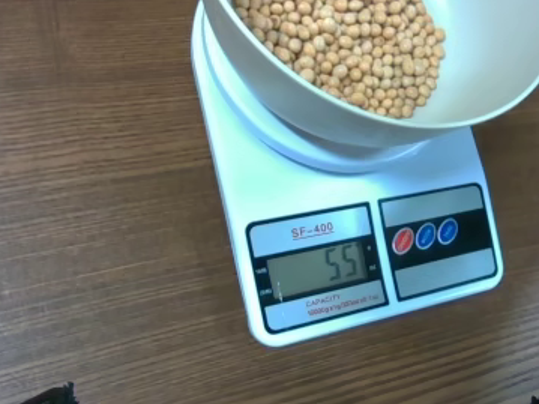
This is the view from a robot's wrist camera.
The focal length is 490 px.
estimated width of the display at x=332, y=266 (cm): 1.9
